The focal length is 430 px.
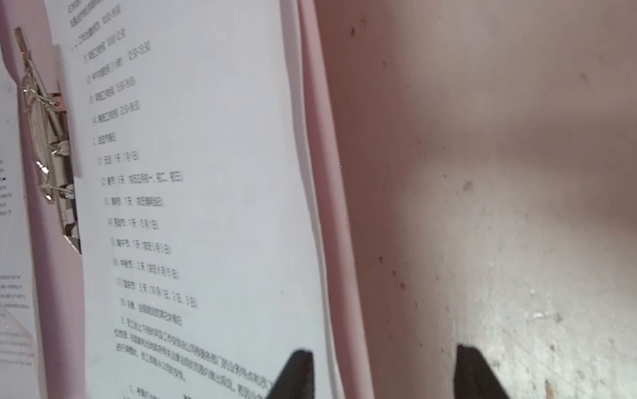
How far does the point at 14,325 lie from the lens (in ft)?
1.26

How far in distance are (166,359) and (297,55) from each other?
16.2 centimetres

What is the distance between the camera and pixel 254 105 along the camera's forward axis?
14.1cm

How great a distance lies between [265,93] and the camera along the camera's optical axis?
13.6cm

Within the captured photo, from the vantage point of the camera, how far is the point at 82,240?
0.939ft

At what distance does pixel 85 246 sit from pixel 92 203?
0.108ft

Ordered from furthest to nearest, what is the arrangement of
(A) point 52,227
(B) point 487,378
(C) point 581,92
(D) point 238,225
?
(A) point 52,227 → (D) point 238,225 → (C) point 581,92 → (B) point 487,378

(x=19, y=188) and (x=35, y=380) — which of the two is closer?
(x=19, y=188)

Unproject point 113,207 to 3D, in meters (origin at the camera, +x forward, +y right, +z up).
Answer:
(0.242, -0.102, -0.002)

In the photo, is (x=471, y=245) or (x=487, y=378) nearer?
(x=487, y=378)

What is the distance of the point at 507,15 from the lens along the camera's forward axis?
0.361 feet

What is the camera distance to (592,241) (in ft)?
0.37

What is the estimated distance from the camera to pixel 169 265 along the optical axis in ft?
0.68

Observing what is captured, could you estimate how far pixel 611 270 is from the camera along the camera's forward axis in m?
0.11

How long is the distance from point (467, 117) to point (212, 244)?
0.347 ft

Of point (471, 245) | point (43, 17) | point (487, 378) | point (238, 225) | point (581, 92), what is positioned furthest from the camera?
point (43, 17)

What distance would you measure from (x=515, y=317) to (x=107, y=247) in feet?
0.71

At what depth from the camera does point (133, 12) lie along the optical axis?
184 mm

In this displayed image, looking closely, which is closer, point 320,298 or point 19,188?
point 320,298

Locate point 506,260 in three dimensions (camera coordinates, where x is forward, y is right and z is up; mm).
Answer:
(129, 58, -17)

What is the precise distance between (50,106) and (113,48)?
105mm

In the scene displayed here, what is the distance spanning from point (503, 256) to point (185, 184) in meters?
0.12

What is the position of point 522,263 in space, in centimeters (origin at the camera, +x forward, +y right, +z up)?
(12.6, 6.1, -1.8)
